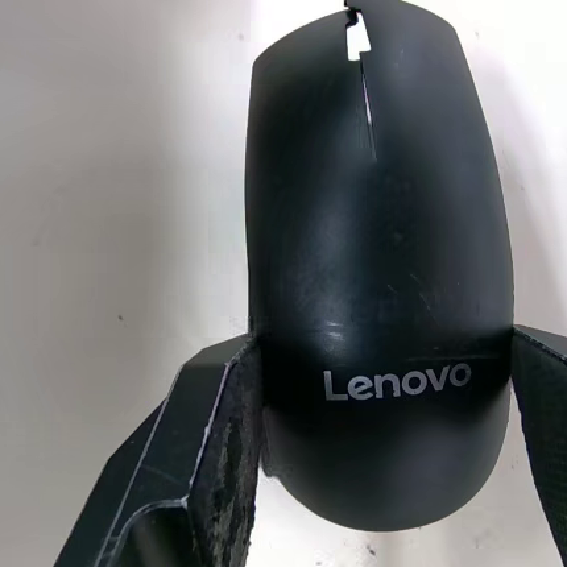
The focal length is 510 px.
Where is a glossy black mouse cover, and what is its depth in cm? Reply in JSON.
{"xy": [380, 249], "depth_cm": 9.1}
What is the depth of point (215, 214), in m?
0.150
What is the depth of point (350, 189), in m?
0.094
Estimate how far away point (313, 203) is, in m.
0.095
